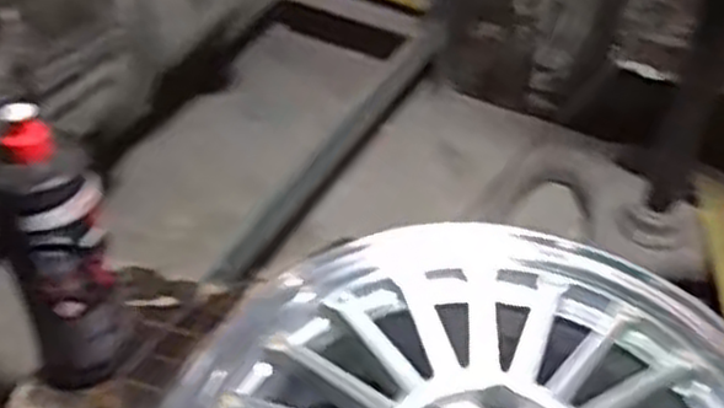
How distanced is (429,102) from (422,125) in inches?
2.23

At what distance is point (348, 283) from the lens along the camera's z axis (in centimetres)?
67.0

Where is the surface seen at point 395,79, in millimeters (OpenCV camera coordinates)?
(47, -177, 1299)

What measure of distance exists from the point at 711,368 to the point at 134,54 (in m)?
0.68

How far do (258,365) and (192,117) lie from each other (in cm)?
76.9

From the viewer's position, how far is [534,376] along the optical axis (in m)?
0.61

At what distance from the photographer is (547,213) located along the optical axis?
4.024 feet

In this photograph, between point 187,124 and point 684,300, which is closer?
point 684,300

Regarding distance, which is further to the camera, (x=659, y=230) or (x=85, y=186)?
(x=659, y=230)

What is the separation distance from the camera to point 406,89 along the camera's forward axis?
1298 millimetres

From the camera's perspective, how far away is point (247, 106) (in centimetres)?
137.9

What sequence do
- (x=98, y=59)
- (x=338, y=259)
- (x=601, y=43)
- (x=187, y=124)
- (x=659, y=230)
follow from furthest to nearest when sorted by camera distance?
(x=187, y=124) > (x=601, y=43) > (x=659, y=230) > (x=98, y=59) > (x=338, y=259)

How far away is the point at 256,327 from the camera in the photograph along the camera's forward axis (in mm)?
632

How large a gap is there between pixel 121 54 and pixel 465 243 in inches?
18.98

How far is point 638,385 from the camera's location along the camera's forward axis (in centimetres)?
61.2

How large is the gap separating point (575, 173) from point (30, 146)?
0.78m

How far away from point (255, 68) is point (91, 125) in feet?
1.33

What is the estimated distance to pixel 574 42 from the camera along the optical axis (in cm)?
124.7

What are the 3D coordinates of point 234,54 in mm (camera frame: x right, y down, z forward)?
(-188, -221, 1356)

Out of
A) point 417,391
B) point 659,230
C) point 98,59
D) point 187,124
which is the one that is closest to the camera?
point 417,391

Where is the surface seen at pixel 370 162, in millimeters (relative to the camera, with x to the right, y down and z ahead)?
(12, -56, 1242)

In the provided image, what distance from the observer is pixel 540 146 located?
4.185ft

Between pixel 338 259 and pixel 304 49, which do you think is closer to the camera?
pixel 338 259
